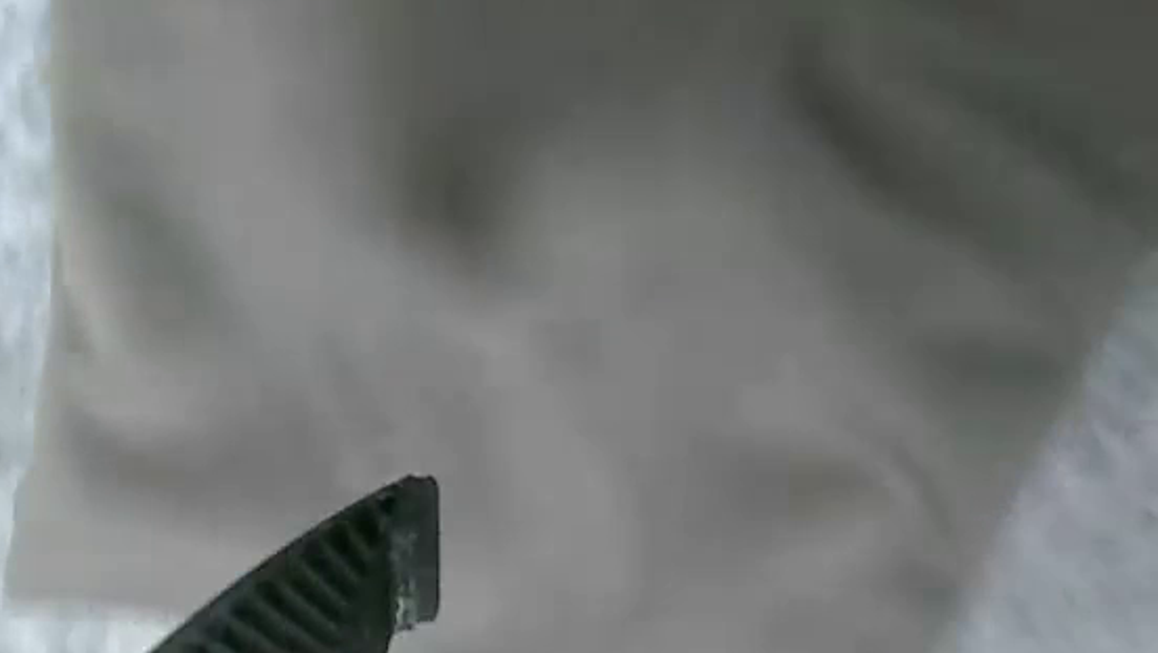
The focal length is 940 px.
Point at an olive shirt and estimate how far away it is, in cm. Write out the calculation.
Pixel: (613, 271)
Edge pixels: (55, 276), (1091, 345)
Size in the image = sqrt((1091 - 55)^2 + (345 - 276)^2) = 1038 px
True size ≈ 18.3 cm
Depth = focal length * true size / size in the image = 940 * 18.3 / 1038 = 16.6 cm
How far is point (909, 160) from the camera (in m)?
0.153
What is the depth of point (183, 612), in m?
0.198
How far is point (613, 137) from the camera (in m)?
0.157
